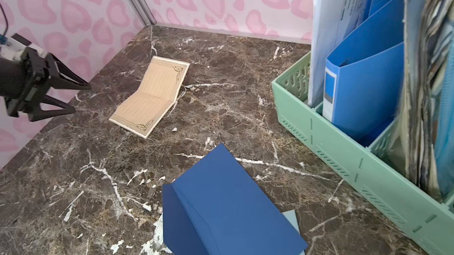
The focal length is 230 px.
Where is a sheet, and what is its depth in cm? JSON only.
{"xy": [152, 96], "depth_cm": 53.0}
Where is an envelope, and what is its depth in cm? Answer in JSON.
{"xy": [232, 226], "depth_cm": 33.0}
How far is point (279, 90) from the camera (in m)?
0.334
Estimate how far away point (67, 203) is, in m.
0.428
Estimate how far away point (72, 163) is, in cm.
48.1
